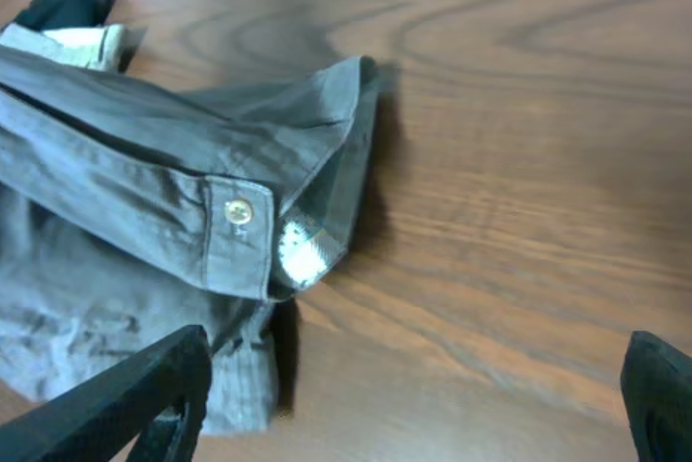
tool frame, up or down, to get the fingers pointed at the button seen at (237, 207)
Down

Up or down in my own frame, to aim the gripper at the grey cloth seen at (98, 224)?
Down

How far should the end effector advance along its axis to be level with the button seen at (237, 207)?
15.6 cm

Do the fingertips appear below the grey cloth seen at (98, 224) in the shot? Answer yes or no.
Yes

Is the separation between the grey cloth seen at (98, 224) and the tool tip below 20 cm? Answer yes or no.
No

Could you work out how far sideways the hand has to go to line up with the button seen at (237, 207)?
Left by 9.6 cm

